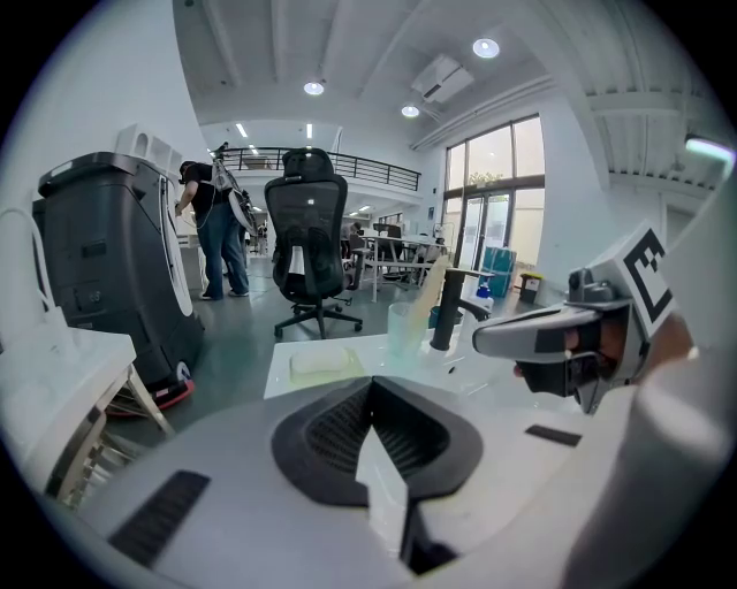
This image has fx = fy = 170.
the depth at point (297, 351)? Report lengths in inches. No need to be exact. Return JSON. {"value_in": 12}
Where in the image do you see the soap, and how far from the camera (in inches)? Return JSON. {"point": [323, 361], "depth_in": 11}
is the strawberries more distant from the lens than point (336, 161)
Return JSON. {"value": null}
